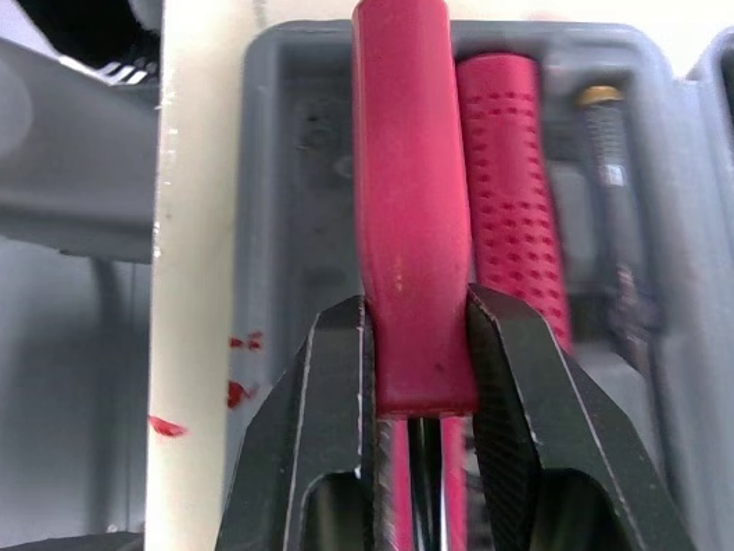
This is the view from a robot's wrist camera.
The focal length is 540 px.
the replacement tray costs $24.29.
Question: I need the actual distance from the spot at [432, 468] to the spot seen at [405, 151], not the on-screen one. A rough figure will do. Use a full sentence.
Answer: In the real scene, the spot at [432, 468] and the spot seen at [405, 151] are separated by 53 millimetres, point to point.

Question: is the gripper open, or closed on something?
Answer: closed on a red handle

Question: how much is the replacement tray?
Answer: $24.29

Question: Depth estimate for the spot seen at [287, 167], please. A rough figure will do. Use a full sentence.
Answer: The distance between the lens and the spot seen at [287, 167] is 151 millimetres.

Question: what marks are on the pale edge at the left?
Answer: a few red smudges

Question: Measure the spot at [372, 139] to the spot seen at [287, 167], straight line. A rough figure will do. Use a full sentence.
Answer: A straight line from the spot at [372, 139] to the spot seen at [287, 167] would be 57 millimetres long.

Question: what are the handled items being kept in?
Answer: a grey plastic tray

Question: I'd like the distance from the camera to the spot seen at [405, 151]. A rough figure will do. Use a full sentence.
Answer: Seen from the camera, the spot seen at [405, 151] lies at a depth of 97 millimetres.

